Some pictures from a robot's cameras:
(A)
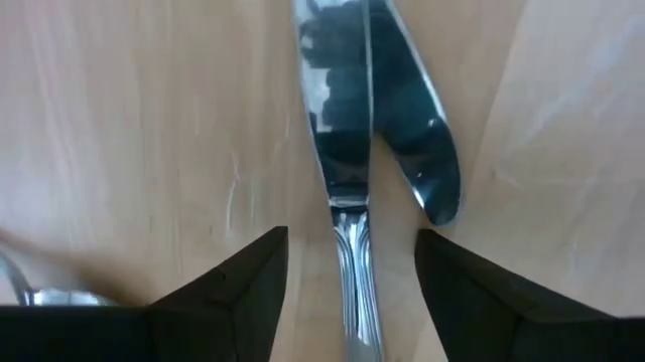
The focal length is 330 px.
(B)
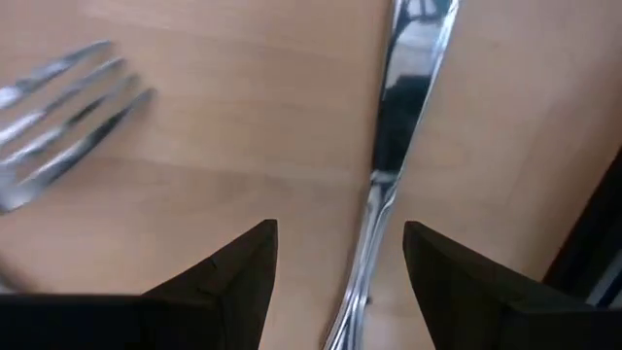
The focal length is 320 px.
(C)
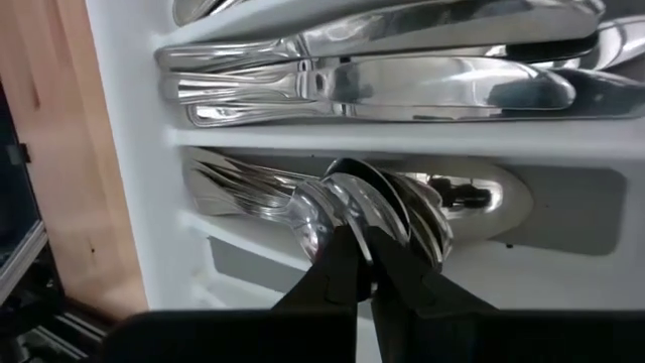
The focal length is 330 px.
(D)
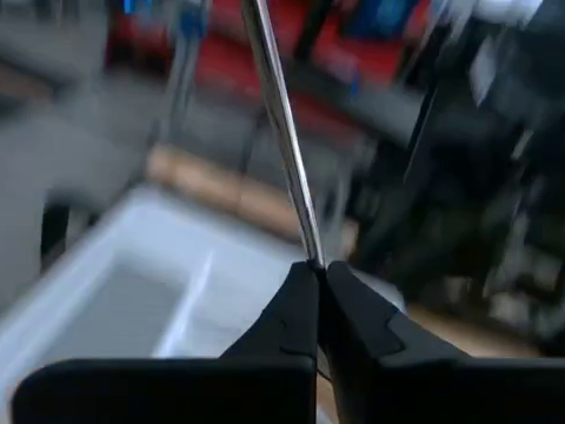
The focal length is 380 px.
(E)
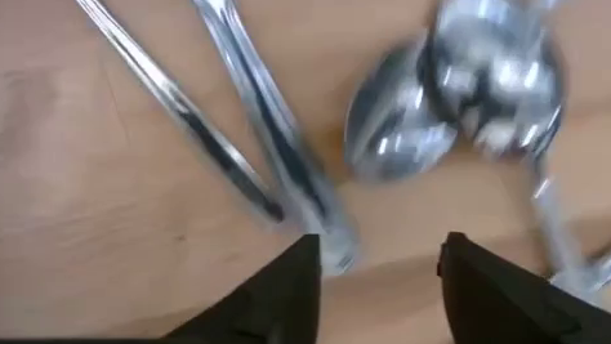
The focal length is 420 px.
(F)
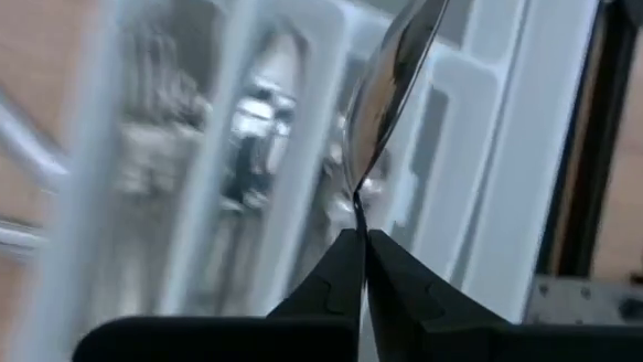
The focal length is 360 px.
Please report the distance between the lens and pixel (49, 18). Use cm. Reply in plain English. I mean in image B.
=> The z-distance from the camera to pixel (49, 18) is 10.6 centimetres.
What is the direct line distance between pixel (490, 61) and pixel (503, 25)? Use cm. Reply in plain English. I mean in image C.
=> The Euclidean distance from pixel (490, 61) to pixel (503, 25) measures 1.2 centimetres.
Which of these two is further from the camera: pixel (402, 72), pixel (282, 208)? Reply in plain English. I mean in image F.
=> Of pixel (402, 72) and pixel (282, 208), the more remote from the camera is pixel (282, 208).
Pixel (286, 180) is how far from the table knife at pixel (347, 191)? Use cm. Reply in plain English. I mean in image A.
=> The distance separating the table knife at pixel (347, 191) and pixel (286, 180) is roughly 1.4 centimetres.
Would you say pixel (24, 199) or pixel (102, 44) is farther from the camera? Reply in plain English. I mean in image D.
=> Of pixel (24, 199) and pixel (102, 44), the one with the larger depth is pixel (102, 44).
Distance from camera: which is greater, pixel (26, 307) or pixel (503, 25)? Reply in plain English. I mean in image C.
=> Of pixel (26, 307) and pixel (503, 25), the one with the larger depth is pixel (26, 307).
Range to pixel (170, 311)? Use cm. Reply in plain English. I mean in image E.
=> Measured from the camera, pixel (170, 311) is 15.3 centimetres away.
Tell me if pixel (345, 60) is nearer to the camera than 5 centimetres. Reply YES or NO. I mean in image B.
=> NO
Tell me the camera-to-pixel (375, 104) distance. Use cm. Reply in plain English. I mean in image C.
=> Pixel (375, 104) sits 14.4 centimetres from the camera.
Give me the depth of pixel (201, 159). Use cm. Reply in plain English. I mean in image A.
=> Pixel (201, 159) lies at roughly 7.6 centimetres from the camera.
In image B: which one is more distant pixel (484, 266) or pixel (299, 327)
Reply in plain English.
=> Of pixel (484, 266) and pixel (299, 327), the more remote from the camera is pixel (299, 327).
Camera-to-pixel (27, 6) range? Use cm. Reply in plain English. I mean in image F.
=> Pixel (27, 6) is at a depth of 19.7 centimetres.
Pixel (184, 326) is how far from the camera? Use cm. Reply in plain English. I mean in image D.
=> Along the camera's viewing axis, pixel (184, 326) is 37.0 centimetres out.
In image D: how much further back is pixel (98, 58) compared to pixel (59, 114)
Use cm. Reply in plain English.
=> The depth gap between pixel (59, 114) and the farther pixel (98, 58) is 89.7 centimetres.
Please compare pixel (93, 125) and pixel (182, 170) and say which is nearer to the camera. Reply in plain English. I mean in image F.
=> Between pixel (93, 125) and pixel (182, 170), the one that comes first in depth is pixel (93, 125).
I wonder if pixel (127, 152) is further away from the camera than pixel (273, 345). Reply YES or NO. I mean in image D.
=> YES
